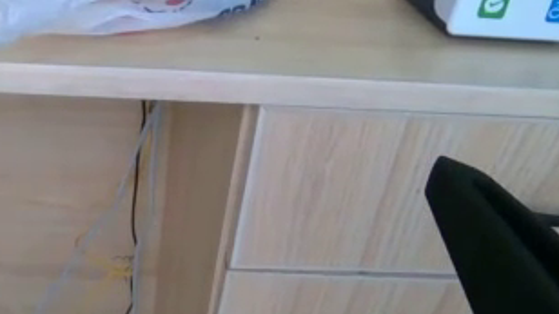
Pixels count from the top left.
* **camera-to-spot at pixel (449, 9) distance:** 431 millimetres.
* **camera-to-spot at pixel (273, 46) distance:** 379 millimetres.
* **camera-to-spot at pixel (93, 238) distance:** 960 millimetres.
* **camera-to-spot at pixel (133, 200) distance:** 922 millimetres.
* **camera-to-spot at pixel (244, 118) distance:** 366 millimetres.
* **camera-to-spot at pixel (530, 127) distance:** 404 millimetres.
